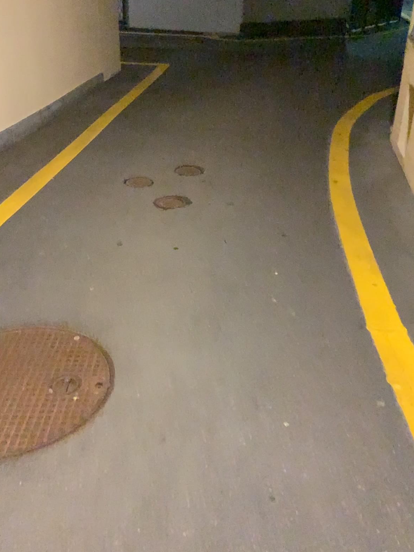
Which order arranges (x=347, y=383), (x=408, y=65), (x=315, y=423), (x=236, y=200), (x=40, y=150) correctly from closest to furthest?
1. (x=315, y=423)
2. (x=347, y=383)
3. (x=236, y=200)
4. (x=408, y=65)
5. (x=40, y=150)

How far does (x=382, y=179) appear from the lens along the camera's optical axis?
13.6ft

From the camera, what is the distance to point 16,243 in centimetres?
320

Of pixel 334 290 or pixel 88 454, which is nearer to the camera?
pixel 88 454

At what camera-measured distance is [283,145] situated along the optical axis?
4.80 metres

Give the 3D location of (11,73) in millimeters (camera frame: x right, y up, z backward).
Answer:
(-1655, 1712, -4662)

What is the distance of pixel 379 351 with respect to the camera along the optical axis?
2345 millimetres

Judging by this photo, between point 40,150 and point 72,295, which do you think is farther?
point 40,150

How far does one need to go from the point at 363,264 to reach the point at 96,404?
54.9 inches

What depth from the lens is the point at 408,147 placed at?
162 inches

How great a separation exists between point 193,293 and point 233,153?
2215 millimetres

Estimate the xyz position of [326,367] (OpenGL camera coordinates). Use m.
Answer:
(0.47, -0.36, -2.26)

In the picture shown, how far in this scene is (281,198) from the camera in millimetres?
3822

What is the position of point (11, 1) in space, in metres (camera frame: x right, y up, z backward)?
(-1.63, 2.28, -4.58)

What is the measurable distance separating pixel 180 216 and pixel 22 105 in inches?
90.3

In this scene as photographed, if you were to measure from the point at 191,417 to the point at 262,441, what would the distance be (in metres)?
0.27

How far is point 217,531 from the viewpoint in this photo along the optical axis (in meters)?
1.61

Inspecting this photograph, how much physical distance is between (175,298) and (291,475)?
113 centimetres

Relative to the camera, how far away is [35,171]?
421 cm

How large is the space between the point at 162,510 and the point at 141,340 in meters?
0.86

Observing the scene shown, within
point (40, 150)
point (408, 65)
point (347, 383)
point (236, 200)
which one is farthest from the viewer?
point (40, 150)

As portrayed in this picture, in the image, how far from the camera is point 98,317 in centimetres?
256

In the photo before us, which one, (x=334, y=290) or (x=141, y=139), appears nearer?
(x=334, y=290)
